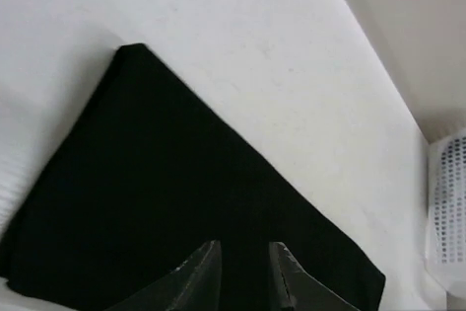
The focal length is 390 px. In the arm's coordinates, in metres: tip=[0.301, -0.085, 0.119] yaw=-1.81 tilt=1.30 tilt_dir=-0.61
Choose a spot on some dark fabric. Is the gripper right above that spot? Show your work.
Dark fabric: at (151, 178)
Spot straight below the gripper: (100, 264)
Gap right in the picture ~ 0.027 m
Gap up in the picture ~ 0.056 m
Picture right, in the arm's axes = (cos(yaw), sin(yaw)) = (cos(-1.81), sin(-1.81)) = (-0.237, -0.972)
Picture up, in the arm's axes = (-sin(yaw), cos(yaw)) = (0.972, -0.237)
Move = gap right * picture right + gap up * picture up = 0.027 * (-0.237, -0.972) + 0.056 * (0.972, -0.237) = (0.048, -0.040) m
Goal = tip + move = (0.301, -0.085) + (0.048, -0.040) = (0.349, -0.125) m
Distance to move = sqrt(0.048**2 + (-0.040)**2) = 0.062 m
Lined up (within 0.02 m)? 0.062 >= 0.02, so no
